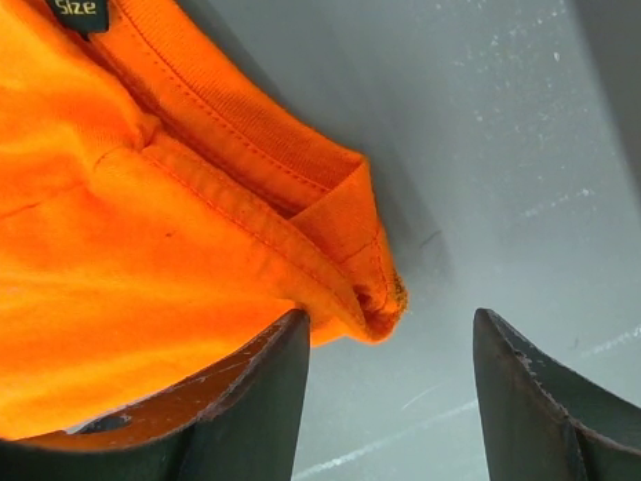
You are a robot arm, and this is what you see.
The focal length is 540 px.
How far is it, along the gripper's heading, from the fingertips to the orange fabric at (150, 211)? 15 mm
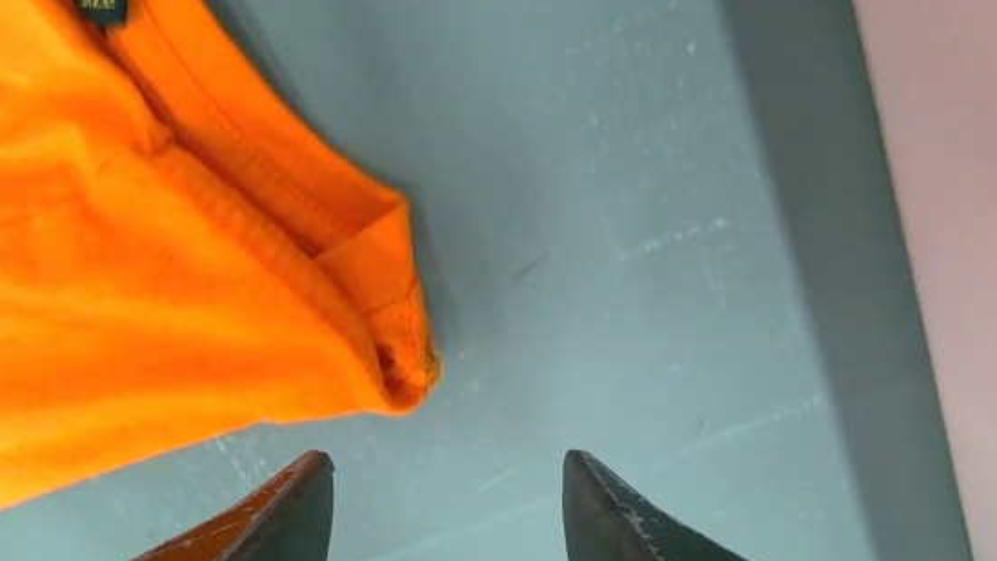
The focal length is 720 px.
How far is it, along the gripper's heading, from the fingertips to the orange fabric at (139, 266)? 42 mm
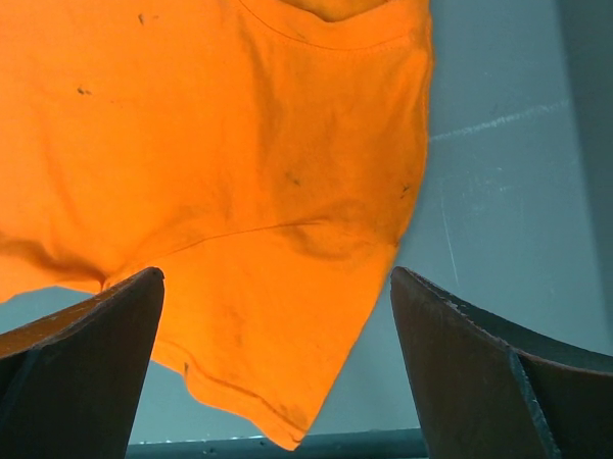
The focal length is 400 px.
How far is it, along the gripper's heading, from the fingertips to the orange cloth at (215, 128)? 121 mm
